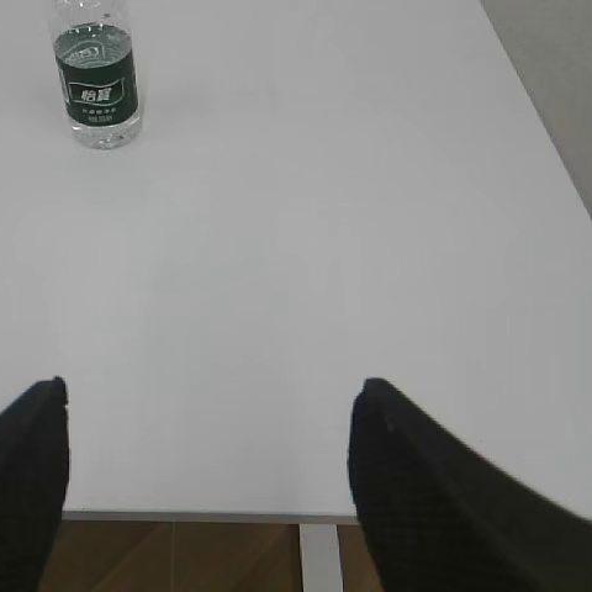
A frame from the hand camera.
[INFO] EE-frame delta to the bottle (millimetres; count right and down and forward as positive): -77, -51, +379
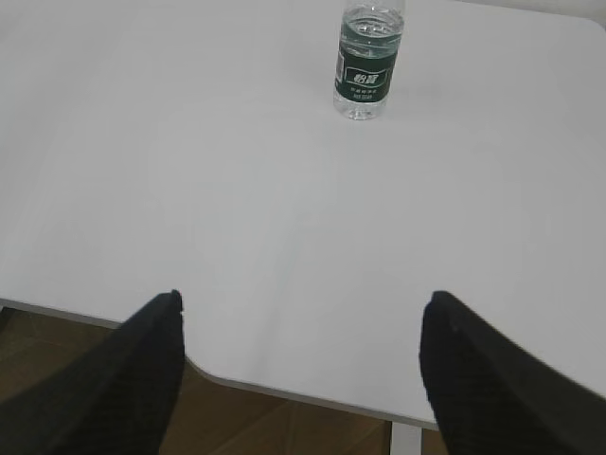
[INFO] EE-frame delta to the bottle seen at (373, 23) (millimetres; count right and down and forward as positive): +74, -52, +362
